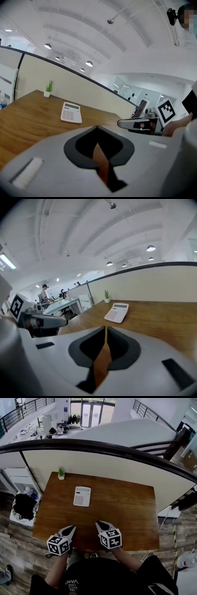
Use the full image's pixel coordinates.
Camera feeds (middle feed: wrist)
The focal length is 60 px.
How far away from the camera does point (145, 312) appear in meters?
0.273

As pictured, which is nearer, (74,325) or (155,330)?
(155,330)

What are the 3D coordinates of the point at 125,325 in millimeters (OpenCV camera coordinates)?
(128, 140, 249)

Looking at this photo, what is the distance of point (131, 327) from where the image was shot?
0.225 meters

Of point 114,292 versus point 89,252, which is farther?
point 89,252

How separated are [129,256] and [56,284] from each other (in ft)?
22.871

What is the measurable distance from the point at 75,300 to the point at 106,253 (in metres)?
4.613

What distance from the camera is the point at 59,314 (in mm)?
2673

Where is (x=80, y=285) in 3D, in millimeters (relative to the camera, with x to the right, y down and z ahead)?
(-327, -223, 1065)

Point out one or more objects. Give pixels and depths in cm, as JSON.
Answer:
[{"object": "calculator", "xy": [117, 313], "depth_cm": 33.9}]

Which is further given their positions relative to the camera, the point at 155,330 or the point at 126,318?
the point at 126,318

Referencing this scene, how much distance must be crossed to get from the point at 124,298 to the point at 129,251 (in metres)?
5.354

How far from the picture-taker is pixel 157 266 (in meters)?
0.238

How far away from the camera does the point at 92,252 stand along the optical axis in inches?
146.61

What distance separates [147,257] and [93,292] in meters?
6.060

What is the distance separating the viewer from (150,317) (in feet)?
0.740

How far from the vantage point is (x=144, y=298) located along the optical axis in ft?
1.247

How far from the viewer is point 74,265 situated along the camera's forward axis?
3957 mm
